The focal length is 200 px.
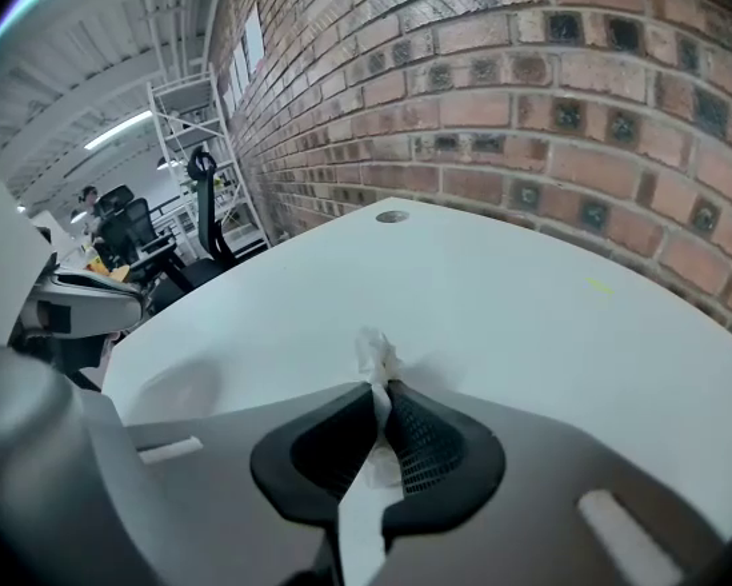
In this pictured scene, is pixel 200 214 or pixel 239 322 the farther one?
pixel 200 214

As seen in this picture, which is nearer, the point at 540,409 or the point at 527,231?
the point at 540,409

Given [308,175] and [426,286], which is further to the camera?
[308,175]

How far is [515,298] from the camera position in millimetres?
152

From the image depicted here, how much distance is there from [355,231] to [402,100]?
270 millimetres

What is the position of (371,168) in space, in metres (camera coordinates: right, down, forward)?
(0.009, -0.300, 0.437)

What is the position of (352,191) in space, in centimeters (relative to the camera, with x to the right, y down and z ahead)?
(-4.1, -29.2, 54.0)

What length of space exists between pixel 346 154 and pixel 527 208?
0.458m

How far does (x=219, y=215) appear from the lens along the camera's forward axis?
1786mm

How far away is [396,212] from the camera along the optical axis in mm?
342

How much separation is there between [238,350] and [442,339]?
0.563 feet

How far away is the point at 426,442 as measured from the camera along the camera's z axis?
0.220 feet

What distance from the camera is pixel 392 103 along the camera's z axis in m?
0.292

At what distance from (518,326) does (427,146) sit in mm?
338

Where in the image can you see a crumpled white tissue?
[378,355]

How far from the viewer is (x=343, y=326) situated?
0.165 m

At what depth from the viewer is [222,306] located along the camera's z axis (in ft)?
0.707

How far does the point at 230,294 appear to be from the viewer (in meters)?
0.232
